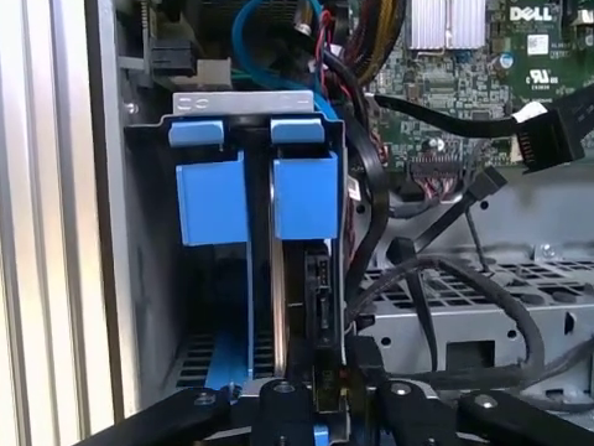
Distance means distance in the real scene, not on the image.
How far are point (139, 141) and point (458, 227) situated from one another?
0.736 feet

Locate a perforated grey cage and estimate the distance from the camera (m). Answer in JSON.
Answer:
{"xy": [515, 290], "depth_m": 0.257}

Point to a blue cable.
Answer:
(269,9)

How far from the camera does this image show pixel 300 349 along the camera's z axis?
0.524ft

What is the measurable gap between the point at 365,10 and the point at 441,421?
0.18 m

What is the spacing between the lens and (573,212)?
323 mm

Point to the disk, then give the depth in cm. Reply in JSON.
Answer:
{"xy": [290, 315], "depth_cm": 16.9}

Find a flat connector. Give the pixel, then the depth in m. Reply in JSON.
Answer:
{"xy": [546, 133], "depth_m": 0.124}

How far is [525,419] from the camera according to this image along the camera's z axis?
99 mm

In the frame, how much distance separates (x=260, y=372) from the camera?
204 millimetres

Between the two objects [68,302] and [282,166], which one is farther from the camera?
[68,302]

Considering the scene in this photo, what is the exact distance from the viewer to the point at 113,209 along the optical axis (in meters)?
0.14

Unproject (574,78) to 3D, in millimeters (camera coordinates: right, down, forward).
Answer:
(171, -89, 297)

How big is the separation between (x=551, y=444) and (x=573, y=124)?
76 millimetres

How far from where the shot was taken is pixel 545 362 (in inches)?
9.09

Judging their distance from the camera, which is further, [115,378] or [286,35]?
[286,35]

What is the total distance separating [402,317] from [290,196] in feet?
0.33

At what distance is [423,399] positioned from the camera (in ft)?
0.36

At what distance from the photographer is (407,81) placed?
0.29 metres

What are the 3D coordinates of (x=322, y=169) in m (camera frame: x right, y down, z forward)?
(0.008, -0.017, 0.157)

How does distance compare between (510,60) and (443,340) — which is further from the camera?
(510,60)
